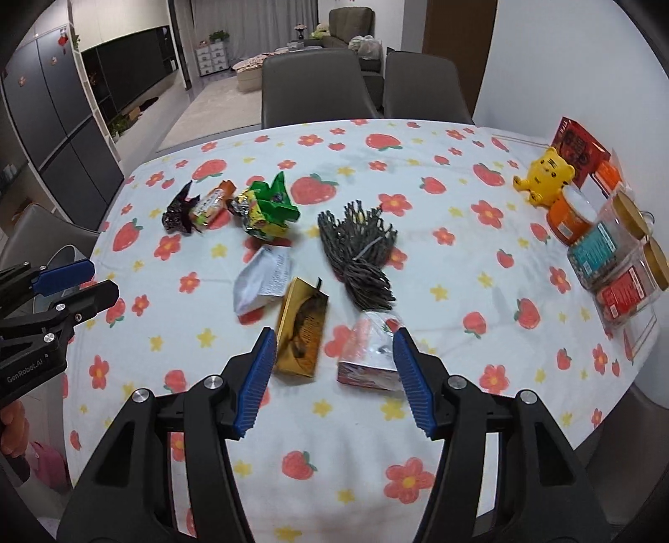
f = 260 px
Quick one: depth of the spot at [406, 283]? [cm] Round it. 32 centimetres.
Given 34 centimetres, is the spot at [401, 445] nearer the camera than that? Yes.
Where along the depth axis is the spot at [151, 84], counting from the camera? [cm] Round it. 226 centimetres.
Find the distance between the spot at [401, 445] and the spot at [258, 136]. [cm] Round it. 64 centimetres.
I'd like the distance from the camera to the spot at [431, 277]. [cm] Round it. 32 centimetres.
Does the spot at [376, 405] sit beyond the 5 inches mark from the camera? Yes.
